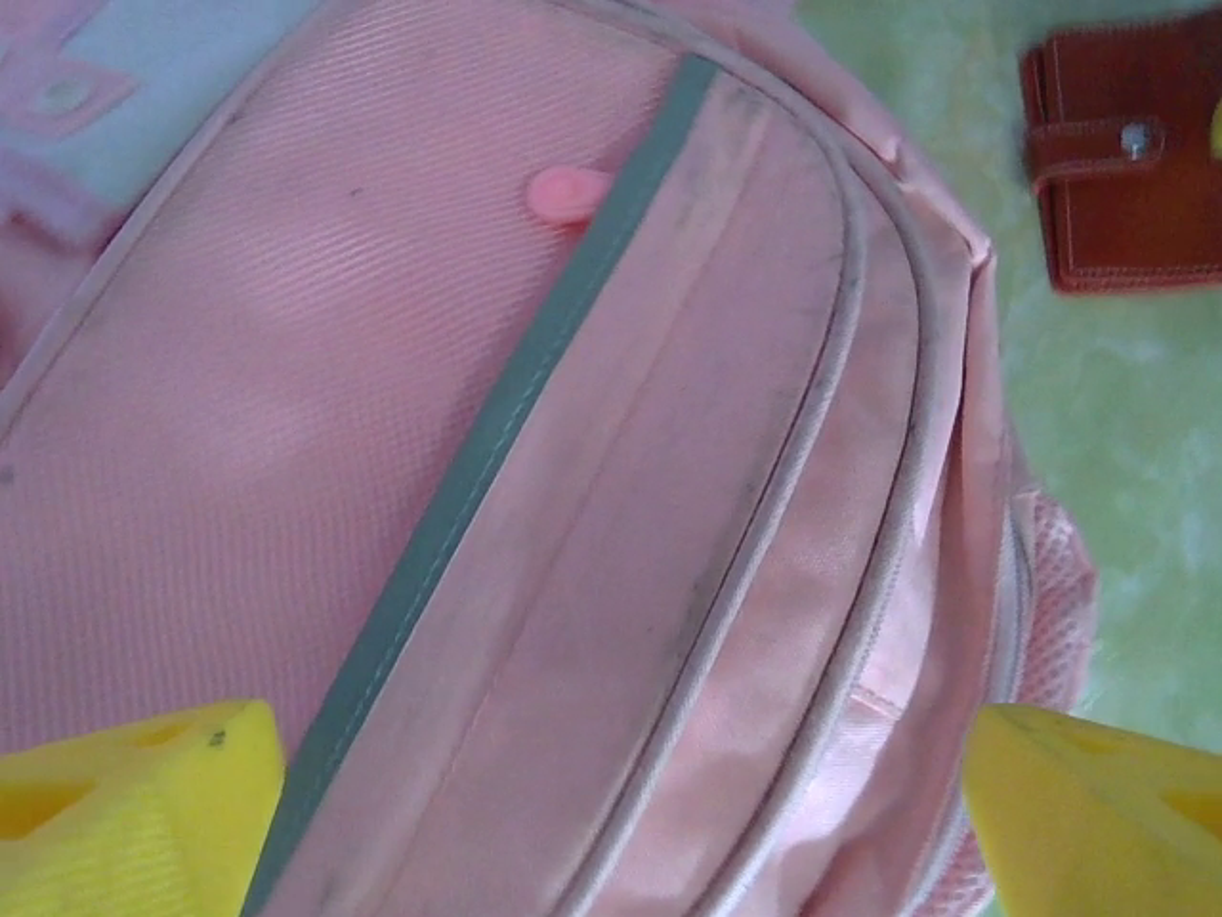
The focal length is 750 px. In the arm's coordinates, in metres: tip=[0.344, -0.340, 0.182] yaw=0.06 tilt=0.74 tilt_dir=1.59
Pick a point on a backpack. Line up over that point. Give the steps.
Backpack: pixel (503, 377)
Spot straight below the gripper: (611, 673)
Gap right in the image ≈ -0.023 m
Gap up in the image ≈ 0.058 m
Image right, in the arm's axes = (cos(yaw), sin(yaw)) = (cos(0.06), sin(0.06)) = (0.998, 0.060)
Image up, in the arm's axes = (-sin(yaw), cos(yaw)) = (-0.060, 0.998)
Move = gap right × image right + gap up × image up = -0.023 × (0.998, 0.060) + 0.058 × (-0.060, 0.998) = (-0.026, 0.057) m
Target = tip + move = (0.344, -0.340) + (-0.026, 0.057) = (0.318, -0.283) m
Length of the move = √((-0.026)² + 0.057²) = 0.063 m
Lined up to begin with (within 0.02 m)? 0.063 ≥ 0.02, so no
